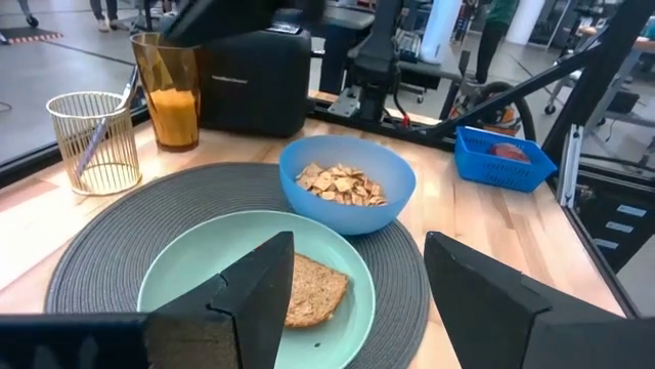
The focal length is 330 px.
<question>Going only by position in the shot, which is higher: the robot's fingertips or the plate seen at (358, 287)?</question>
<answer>The robot's fingertips</answer>
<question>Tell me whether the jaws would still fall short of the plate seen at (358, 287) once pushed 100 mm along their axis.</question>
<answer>Yes</answer>
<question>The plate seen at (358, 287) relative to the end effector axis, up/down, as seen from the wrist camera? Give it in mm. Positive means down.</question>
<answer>141</answer>
